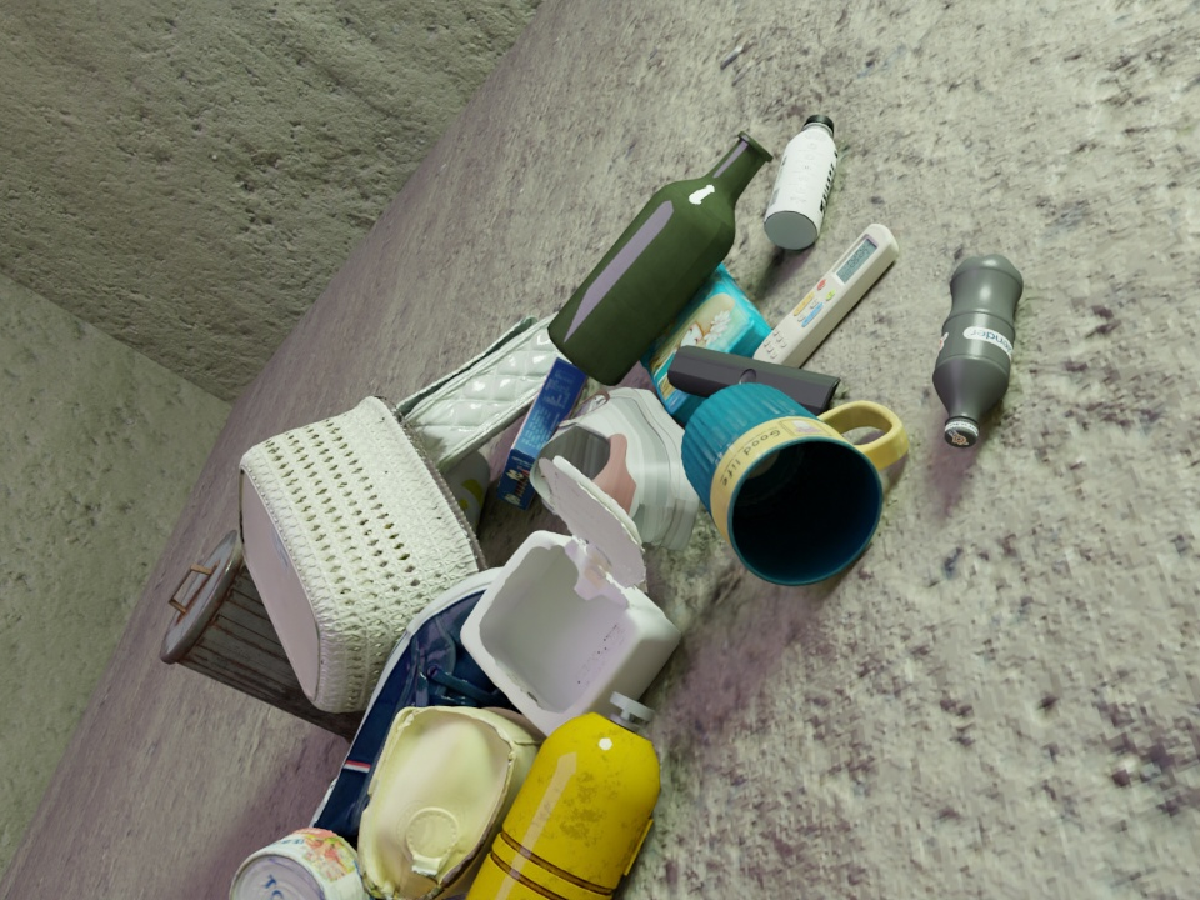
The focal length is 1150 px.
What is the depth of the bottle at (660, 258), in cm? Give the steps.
Endpoints: (758, 142), (574, 366)
True span ≈ 21.6 cm
Span in pixels = √((758 − 574)² + (366 − 142)²) = 290 px
Distance from the camera = focal length × true span ÷ span in pixels = 1150 × 21.6 ÷ 290 = 85.7 cm
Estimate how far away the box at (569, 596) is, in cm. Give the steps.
Endpoints: (626, 512), (530, 723)
True span ≈ 13.8 cm
Span in pixels = √((626 − 530)² + (723 − 512)²) = 232 px
Distance from the camera = focal length × true span ÷ span in pixels = 1150 × 13.8 ÷ 232 = 68.4 cm
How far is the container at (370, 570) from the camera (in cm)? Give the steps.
Endpoints: (249, 450), (365, 708)
True span ≈ 22.3 cm
Span in pixels = √((365 − 249)² + (708 − 450)²) = 283 px
Distance from the camera = focal length × true span ÷ span in pixels = 1150 × 22.3 ÷ 283 = 90.6 cm
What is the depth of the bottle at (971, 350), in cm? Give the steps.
Endpoints: (994, 254), (958, 447)
True span ≈ 9.9 cm
Span in pixels = √((994 − 958)² + (447 − 254)²) = 196 px
Distance from the camera = focal length × true span ÷ span in pixels = 1150 × 9.9 ÷ 196 = 58.1 cm
